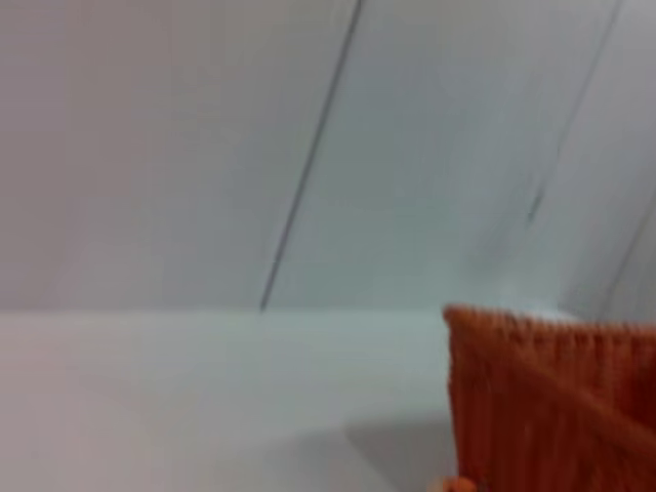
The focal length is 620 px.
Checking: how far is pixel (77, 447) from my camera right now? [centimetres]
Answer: That's 32.2 centimetres.
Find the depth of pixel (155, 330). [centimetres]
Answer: Pixel (155, 330) sits about 46.8 centimetres away.
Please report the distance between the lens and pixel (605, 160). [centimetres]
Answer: Somewhere near 81.9 centimetres.
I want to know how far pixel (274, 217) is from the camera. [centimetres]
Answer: About 52.9 centimetres from the camera.
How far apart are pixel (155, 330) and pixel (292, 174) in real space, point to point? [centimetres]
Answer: Around 16.7 centimetres, point to point.
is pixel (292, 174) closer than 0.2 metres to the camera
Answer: no
